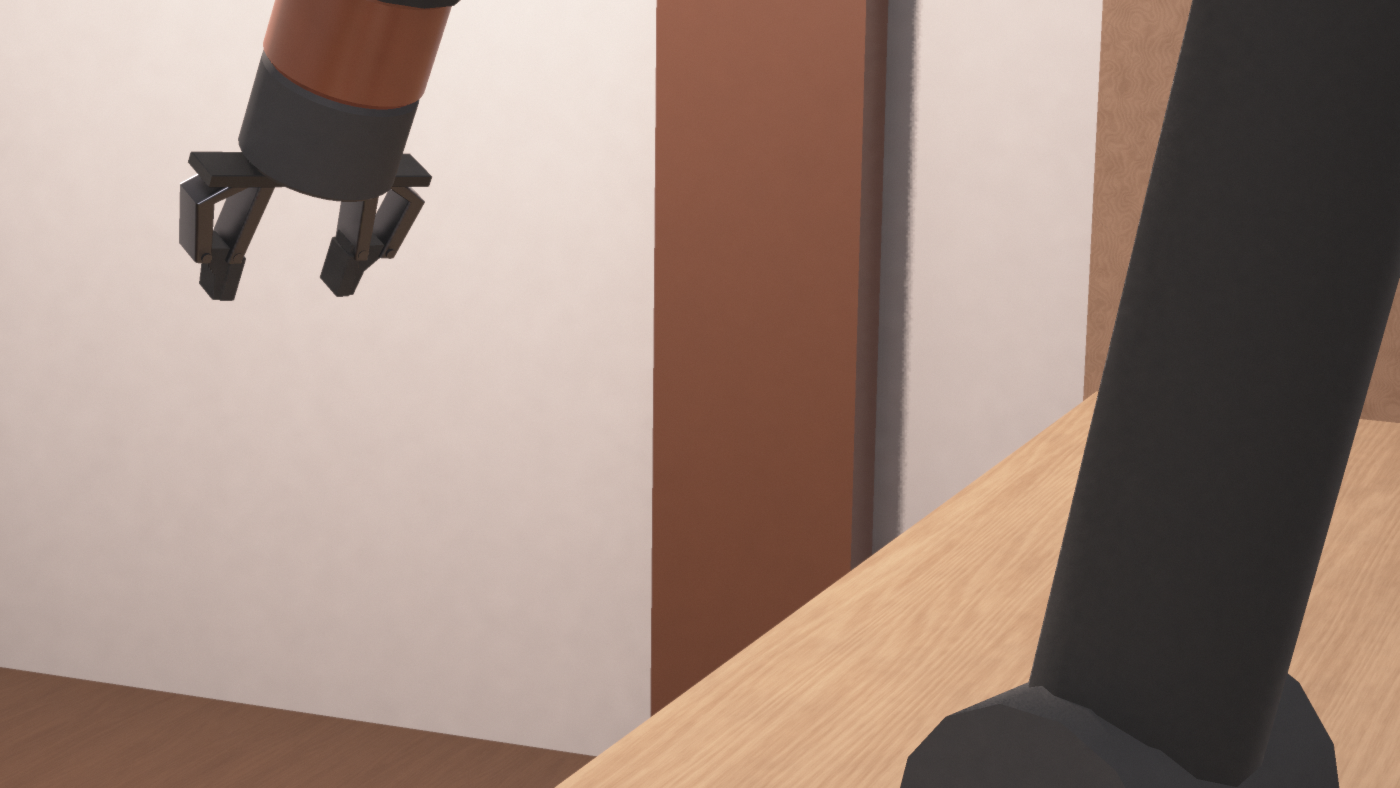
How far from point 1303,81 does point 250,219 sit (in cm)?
50.1

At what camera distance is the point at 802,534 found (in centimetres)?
334.5

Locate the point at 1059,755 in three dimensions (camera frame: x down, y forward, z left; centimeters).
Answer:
(11.2, 73.6, -11.1)

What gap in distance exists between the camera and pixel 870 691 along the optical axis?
53.04 inches

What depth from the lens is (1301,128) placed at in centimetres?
67.0

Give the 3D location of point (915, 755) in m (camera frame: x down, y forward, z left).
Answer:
(0.118, 0.776, -0.070)

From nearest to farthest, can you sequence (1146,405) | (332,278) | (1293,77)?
(1293,77), (1146,405), (332,278)

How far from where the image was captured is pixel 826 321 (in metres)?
3.266

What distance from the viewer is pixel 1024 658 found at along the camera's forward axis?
140.6 centimetres

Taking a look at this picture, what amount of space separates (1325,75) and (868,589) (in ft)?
2.948

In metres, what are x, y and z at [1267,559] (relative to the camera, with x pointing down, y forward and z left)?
(0.050, 0.719, -0.171)

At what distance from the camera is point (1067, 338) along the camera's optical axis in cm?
325.9

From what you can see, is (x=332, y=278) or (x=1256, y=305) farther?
(x=332, y=278)

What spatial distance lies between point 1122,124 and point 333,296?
1.839 meters

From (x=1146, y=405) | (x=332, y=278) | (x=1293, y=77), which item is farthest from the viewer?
(x=332, y=278)

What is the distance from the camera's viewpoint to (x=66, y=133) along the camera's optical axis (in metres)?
3.748

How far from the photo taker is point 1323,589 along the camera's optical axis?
5.073 ft

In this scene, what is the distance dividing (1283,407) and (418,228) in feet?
9.646

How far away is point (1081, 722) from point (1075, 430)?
124.6cm

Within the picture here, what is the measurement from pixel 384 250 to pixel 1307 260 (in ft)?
1.648

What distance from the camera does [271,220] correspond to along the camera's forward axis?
3.653m

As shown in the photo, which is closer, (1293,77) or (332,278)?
(1293,77)
